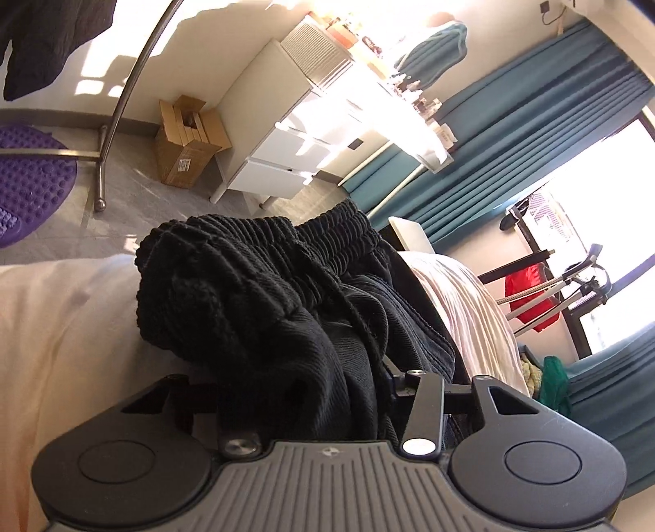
I'd like the distance from the camera to the spot at (89, 289). (Unit: mm)
Answer: 155 millimeters.
dist the spot at (469, 283) to the spot at (534, 407)? (Unit: mm)
Answer: 693 millimeters.
How far does the spot at (328, 127) lie from the point of view of this shot? (Unit: mm)
Answer: 1064 millimeters.
Find the distance between the spot at (244, 160) and the camera. (Unit: mm)
Answer: 1036 millimeters.
i need the depth for the spot at (534, 407)
(Unit: mm)
Answer: 68 millimeters.
Quick one: depth of the spot at (535, 240)? (Unit: mm)
Answer: 1742 millimeters.
Measure the straight-line distance from the spot at (89, 289) to the spot at (570, 192). (Unit: mm)
Answer: 2452 millimeters.
Is the spot at (570, 192) located more distant from the camera compared to the spot at (469, 283)?
Answer: Yes.
